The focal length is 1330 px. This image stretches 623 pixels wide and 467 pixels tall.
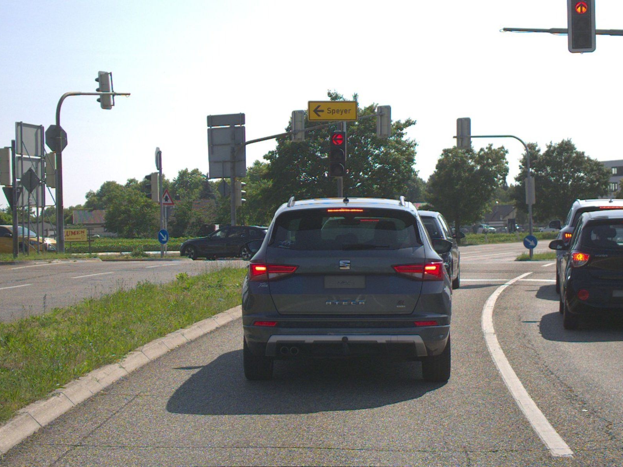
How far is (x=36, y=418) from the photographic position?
9091 millimetres

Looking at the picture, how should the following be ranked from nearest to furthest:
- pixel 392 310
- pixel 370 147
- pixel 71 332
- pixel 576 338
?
pixel 392 310
pixel 71 332
pixel 576 338
pixel 370 147

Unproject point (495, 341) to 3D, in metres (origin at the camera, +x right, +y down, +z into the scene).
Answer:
(2.09, 1.22, 15.26)

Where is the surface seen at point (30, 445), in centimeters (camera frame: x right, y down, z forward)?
(-179, 134, 848)

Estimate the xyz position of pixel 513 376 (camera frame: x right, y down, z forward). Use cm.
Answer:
(182, 128, 1207)

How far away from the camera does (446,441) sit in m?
8.79

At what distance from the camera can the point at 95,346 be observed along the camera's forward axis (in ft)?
41.5

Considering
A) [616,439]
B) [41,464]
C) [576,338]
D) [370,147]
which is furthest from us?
[370,147]

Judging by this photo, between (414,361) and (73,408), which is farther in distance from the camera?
(414,361)

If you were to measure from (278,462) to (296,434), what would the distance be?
3.27 feet

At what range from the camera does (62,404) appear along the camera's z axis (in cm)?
974

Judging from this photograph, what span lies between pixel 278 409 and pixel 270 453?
1.82 meters

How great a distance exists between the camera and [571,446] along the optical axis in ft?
28.1

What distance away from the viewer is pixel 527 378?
11957 millimetres

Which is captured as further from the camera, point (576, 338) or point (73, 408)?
point (576, 338)

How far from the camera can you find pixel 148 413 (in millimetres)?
9840

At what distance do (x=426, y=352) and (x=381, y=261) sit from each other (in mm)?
844

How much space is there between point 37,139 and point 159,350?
2981 cm

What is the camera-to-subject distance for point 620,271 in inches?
633

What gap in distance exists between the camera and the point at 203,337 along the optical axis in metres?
15.4

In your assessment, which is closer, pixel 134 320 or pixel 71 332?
pixel 71 332

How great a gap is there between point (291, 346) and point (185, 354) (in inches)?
126

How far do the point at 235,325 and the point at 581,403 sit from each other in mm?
7290
